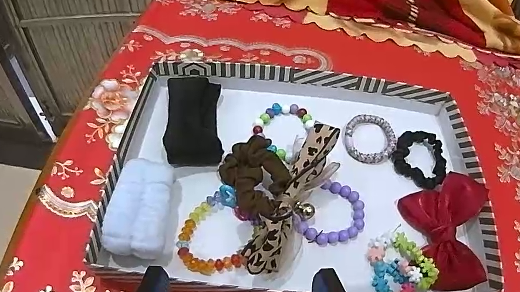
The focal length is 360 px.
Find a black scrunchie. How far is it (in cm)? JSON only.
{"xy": [411, 137], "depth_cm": 33.8}
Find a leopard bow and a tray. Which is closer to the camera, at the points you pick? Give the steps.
Leopard bow: at (271, 238), depth: about 26.1 cm
Tray: at (333, 98), depth: about 37.5 cm
Compare the depths: 26.1 < 37.5
Closer to the camera: leopard bow
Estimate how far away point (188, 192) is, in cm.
31.5
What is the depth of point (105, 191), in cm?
27.6
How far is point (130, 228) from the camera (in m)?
0.26
